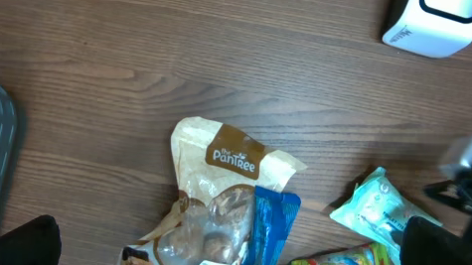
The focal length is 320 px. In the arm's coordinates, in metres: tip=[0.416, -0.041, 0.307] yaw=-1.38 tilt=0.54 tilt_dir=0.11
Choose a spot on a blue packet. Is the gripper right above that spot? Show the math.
Blue packet: pixel (276, 204)
Spot straight below the gripper: (212, 171)
Gap right in the picture ≈ 0.076 m
Gap up in the picture ≈ -0.038 m
Picture right, in the arm's axes = (cos(yaw), sin(yaw)) = (cos(-1.38), sin(-1.38)) = (0.190, -0.982)
Picture up, in the arm's axes = (-sin(yaw), cos(yaw)) = (0.982, 0.190)
Move = gap right · picture right + gap up · picture up = 0.076 · (0.190, -0.982) + (-0.038) · (0.982, 0.190) = (-0.023, -0.082) m
Goal = tip + move = (0.416, -0.041) + (-0.023, -0.082) = (0.393, -0.123) m
Distance to move = √((-0.023)² + (-0.082)²) = 0.085 m
Lined up (within 0.02 m)? 0.085 ≥ 0.02, so no
